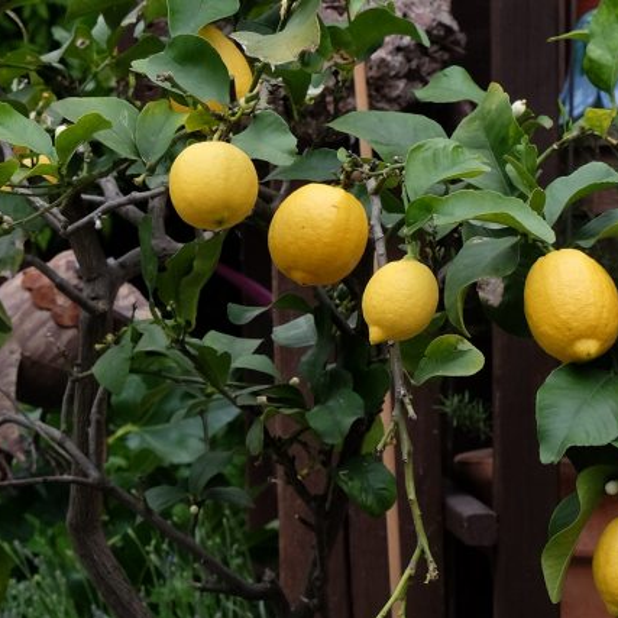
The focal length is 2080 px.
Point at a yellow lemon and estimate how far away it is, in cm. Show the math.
Location: (572, 306)
Edge pixels: (552, 252), (591, 358)
Size in the image = √((591 - 552)² + (358 - 252)²) = 113 px
Physical size ≈ 7.7 cm
Distance from the camera = focal length × physical size / size in the image = 2080 × 7.7 / 113 = 141.7 cm
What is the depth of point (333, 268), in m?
1.50
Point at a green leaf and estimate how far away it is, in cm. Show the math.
Location: (478, 212)
Edge pixels: (408, 206), (552, 229)
Size in the image = √((552 - 408)² + (229 - 206)²) = 146 px
Physical size ≈ 9.7 cm
Distance from the camera = focal length × physical size / size in the image = 2080 × 9.7 / 146 = 138.2 cm
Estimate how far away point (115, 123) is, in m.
1.54
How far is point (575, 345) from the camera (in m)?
1.42
